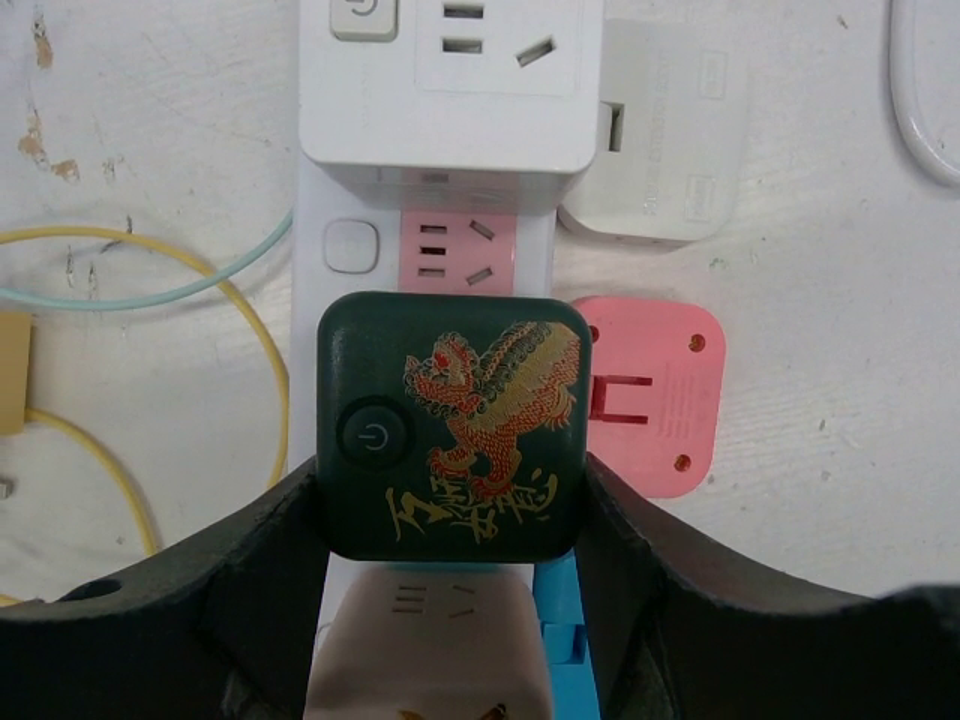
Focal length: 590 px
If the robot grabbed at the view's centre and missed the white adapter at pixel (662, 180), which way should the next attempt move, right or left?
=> right
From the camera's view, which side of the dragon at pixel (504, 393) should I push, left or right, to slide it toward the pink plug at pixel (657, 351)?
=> left
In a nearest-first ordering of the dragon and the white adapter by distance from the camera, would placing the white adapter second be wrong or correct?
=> correct
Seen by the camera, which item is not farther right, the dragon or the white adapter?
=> the dragon
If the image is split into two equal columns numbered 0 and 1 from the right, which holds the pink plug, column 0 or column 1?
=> column 0
